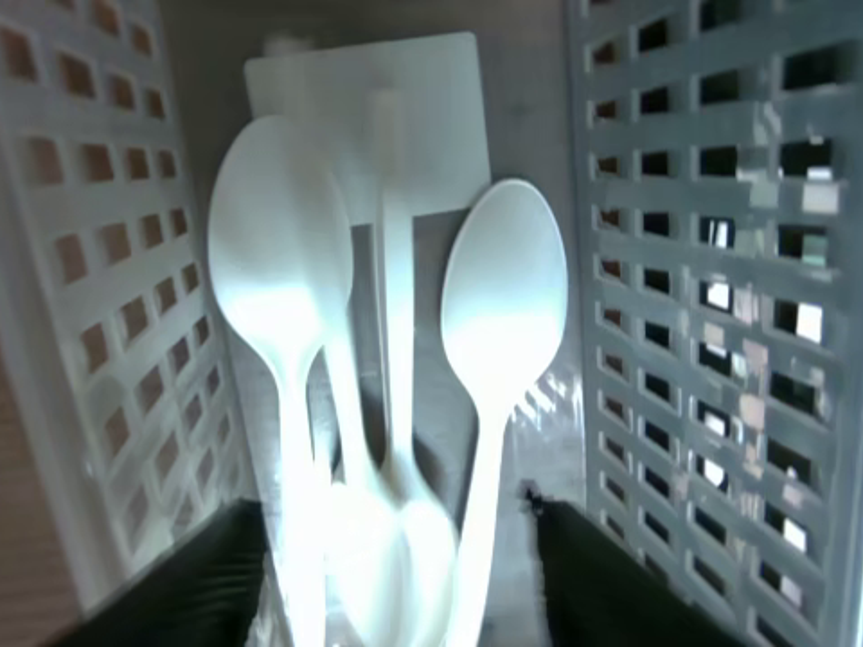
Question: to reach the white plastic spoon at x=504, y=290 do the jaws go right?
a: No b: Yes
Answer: b

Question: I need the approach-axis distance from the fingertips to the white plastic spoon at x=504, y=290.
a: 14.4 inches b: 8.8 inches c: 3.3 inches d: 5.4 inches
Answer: c

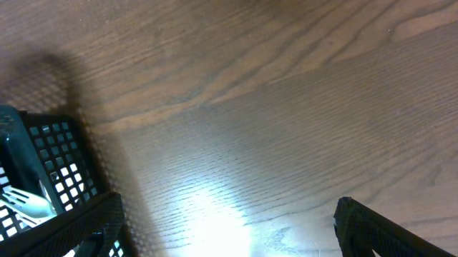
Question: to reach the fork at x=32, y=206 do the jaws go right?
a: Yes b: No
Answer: b

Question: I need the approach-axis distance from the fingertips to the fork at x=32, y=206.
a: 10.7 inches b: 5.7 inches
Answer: b

